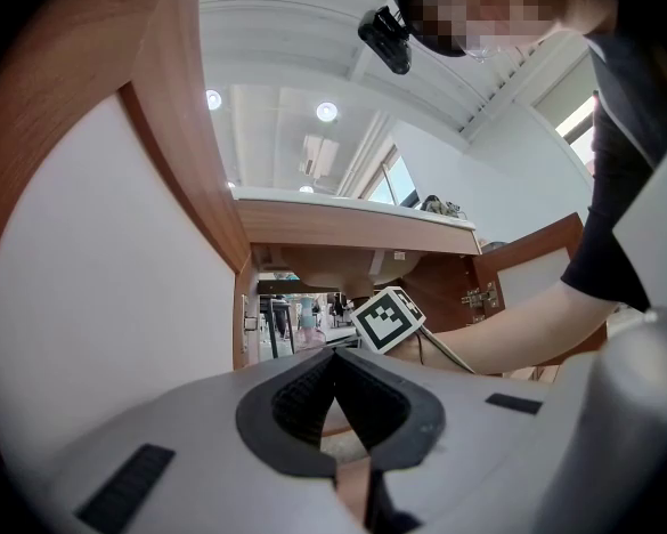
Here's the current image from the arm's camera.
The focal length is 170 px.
(1) Roughly how far is the spot at pixel column 278, row 281 from the spot at pixel column 375, row 224 in the actual scene?
Solution: 0.402 meters
(2) What's nearer the camera in this picture, the spot at pixel column 233, row 334 or the spot at pixel column 301, row 169?
Solution: the spot at pixel column 233, row 334
(3) What's farther from the viewpoint: the spot at pixel column 375, row 224 or the spot at pixel column 175, row 219?
Solution: the spot at pixel column 375, row 224
(4) If you measured from the camera, would the spot at pixel column 436, row 307 or the spot at pixel column 381, row 193 be closer?
Solution: the spot at pixel column 436, row 307
